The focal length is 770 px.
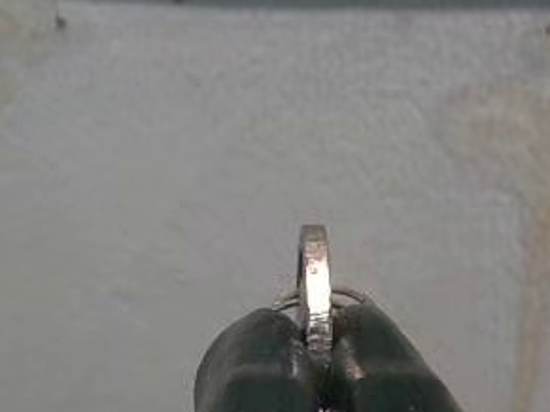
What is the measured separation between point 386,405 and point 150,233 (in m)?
0.227

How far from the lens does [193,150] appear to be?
0.878 ft

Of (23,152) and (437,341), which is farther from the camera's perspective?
(23,152)

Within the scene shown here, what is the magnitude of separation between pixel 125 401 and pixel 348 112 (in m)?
0.173

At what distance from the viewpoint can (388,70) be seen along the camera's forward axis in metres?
0.226

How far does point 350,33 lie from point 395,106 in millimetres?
25

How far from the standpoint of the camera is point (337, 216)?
0.821ft

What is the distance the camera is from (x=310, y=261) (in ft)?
0.324

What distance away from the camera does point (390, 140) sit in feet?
0.765

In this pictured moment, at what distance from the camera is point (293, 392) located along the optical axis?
0.243 ft

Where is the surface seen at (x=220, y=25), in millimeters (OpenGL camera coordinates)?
(-17, 56, -246)

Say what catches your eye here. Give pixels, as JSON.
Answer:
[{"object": "metal key ring", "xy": [314, 280]}]

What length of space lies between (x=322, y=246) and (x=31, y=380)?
0.297 metres

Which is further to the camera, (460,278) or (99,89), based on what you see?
(99,89)

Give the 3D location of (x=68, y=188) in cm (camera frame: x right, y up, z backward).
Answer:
(-8.2, 0.7, -30.2)

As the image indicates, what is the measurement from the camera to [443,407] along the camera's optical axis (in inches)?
2.84

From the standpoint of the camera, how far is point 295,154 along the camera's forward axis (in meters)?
0.249

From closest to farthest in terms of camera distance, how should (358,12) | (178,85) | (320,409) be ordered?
(320,409) → (358,12) → (178,85)
